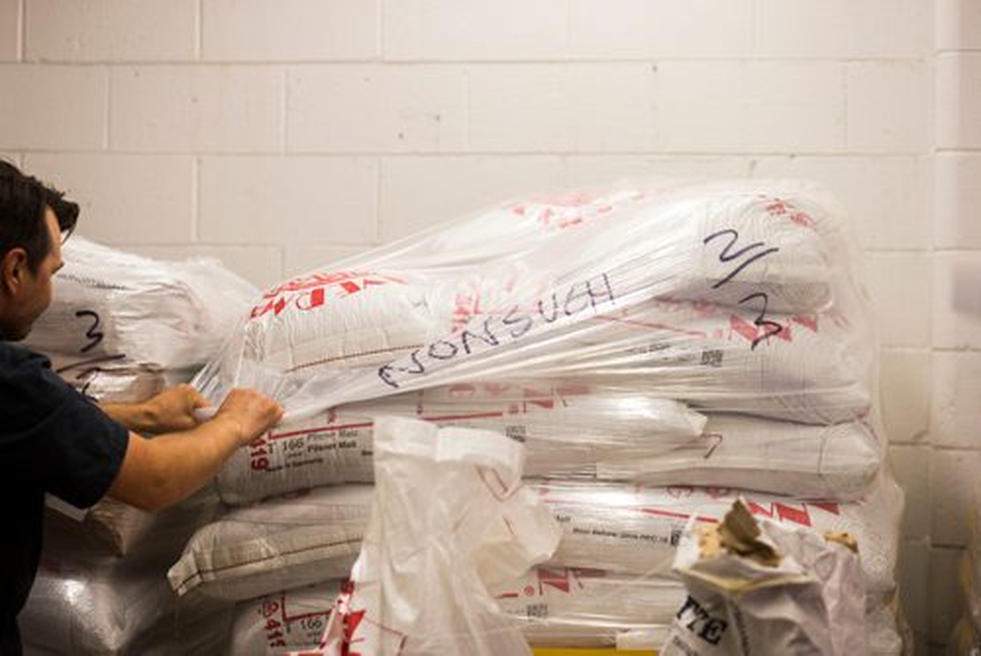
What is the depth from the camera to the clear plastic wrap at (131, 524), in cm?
158.0
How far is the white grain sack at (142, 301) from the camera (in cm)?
157.0
